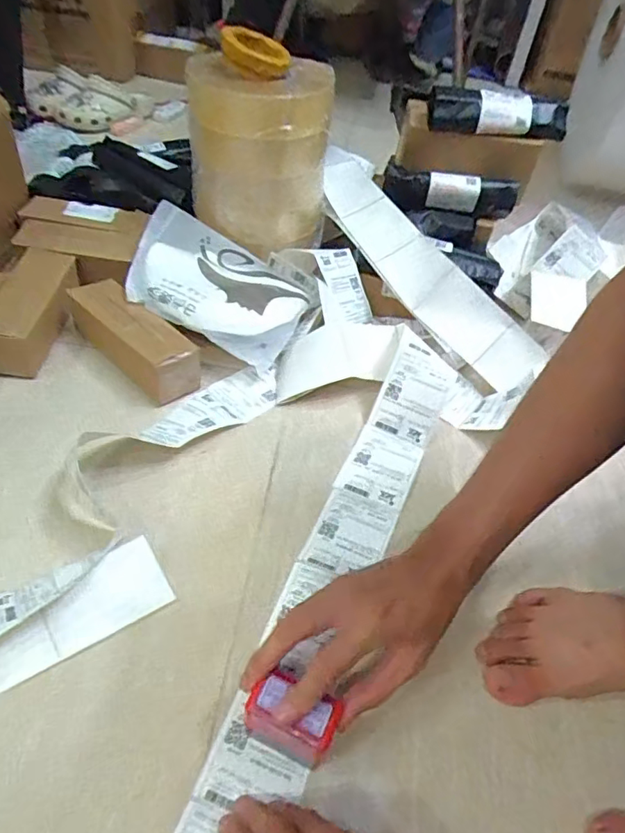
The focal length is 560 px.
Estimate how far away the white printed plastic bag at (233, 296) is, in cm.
72.9
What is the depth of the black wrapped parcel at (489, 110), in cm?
82.1
